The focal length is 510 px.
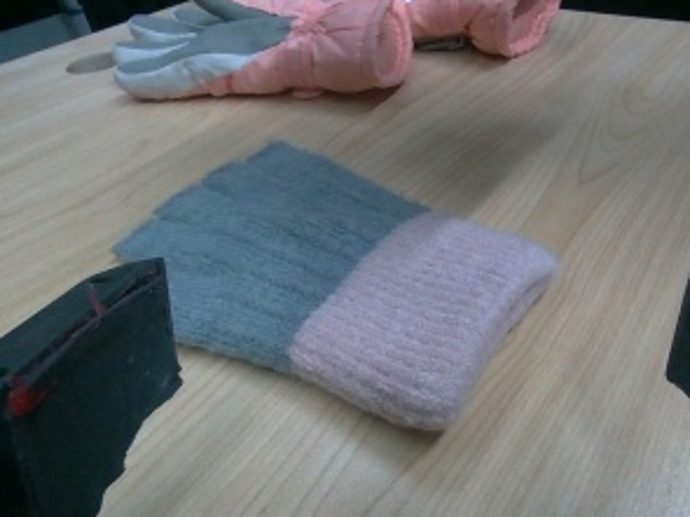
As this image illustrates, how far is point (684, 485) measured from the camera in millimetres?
117

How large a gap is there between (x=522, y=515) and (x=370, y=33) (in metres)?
0.24

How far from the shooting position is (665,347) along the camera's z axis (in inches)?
5.83

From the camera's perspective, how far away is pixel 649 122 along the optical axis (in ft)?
0.83

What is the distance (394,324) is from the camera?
146 mm

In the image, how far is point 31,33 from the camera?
1404mm

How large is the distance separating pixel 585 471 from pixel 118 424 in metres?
0.11

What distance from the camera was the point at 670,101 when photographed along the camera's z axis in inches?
10.50

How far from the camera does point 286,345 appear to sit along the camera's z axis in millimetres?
151

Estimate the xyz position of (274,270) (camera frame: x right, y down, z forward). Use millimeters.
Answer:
(-24, 4, 179)

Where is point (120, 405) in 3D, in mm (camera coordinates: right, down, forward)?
(-32, 21, 75)

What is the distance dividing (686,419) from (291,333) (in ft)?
0.37

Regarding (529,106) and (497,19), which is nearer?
(529,106)

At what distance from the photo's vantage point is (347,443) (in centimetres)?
13.8

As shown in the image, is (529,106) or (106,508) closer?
(106,508)

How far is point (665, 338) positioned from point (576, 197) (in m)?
0.08

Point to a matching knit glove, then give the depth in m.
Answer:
(347,272), 0.169 m

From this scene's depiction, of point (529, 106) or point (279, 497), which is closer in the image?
point (279, 497)
